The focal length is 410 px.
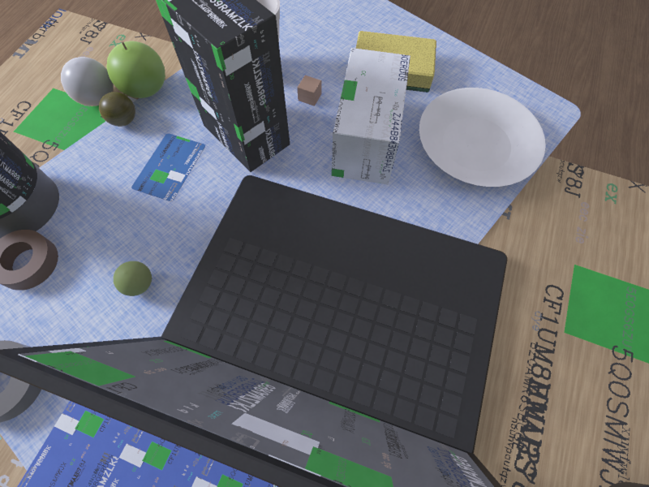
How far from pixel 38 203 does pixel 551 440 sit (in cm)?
55.6

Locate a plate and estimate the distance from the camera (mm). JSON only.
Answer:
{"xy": [482, 136], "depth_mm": 503}

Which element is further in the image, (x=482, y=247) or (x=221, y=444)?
(x=482, y=247)

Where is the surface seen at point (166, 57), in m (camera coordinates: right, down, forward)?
(-0.219, -0.258, 0.568)

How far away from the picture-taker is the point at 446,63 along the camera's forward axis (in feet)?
1.84

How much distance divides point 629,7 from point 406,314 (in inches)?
91.58

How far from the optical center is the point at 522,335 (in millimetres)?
407

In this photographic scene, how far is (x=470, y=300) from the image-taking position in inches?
16.00

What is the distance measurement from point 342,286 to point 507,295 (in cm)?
17.2

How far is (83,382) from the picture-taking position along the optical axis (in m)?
0.21

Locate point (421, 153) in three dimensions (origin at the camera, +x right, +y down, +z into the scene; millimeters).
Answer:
(118, -109, 497)

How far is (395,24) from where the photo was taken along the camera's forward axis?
59.4 cm

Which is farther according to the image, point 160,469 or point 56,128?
point 56,128

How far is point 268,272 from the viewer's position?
417 millimetres

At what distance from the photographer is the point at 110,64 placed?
48.5 cm

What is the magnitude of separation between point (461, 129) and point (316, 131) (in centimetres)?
17.9

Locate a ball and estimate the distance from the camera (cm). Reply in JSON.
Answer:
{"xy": [86, 80], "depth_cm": 48.5}

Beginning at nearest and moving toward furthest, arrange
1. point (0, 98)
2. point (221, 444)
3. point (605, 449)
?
point (221, 444) → point (605, 449) → point (0, 98)

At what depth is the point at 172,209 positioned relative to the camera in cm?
46.2

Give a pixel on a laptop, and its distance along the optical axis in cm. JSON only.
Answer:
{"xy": [307, 349], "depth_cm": 38.5}
